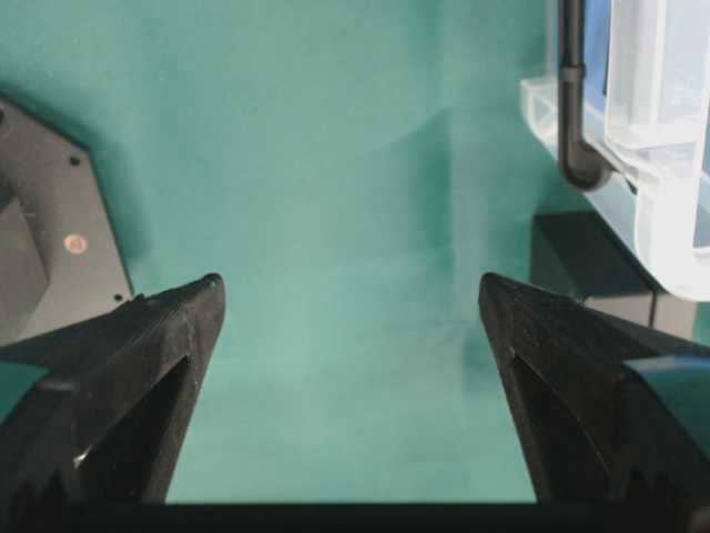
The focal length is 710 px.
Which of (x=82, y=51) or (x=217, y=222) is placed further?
(x=217, y=222)

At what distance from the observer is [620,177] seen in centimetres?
27.4

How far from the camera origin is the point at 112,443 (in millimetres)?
131

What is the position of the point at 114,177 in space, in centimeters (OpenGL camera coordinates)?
(-12.1, 4.4, -37.3)

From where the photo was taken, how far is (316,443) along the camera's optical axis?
473mm

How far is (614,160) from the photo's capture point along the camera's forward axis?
0.830ft

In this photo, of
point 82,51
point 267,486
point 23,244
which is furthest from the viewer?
point 267,486

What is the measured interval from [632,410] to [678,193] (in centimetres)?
15.2

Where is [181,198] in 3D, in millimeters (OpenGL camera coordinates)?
(-88, 34, -382)

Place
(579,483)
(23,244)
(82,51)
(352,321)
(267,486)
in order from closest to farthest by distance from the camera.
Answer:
(579,483)
(82,51)
(23,244)
(352,321)
(267,486)

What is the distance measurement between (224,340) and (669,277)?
26.8 centimetres

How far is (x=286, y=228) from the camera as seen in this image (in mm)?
395

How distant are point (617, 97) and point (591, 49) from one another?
0.183 ft

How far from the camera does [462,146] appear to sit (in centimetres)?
38.0

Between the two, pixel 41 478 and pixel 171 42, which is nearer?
pixel 41 478

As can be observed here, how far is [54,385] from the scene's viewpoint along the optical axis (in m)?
0.096

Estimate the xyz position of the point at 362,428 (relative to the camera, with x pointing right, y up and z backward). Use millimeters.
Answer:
(12, -111, -469)

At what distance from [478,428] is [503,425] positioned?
0.055 ft

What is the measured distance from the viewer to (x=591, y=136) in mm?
271

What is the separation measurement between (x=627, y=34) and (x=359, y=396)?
0.995ft

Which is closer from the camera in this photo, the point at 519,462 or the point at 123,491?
the point at 123,491

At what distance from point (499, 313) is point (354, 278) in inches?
10.61

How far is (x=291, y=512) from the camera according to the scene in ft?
0.258
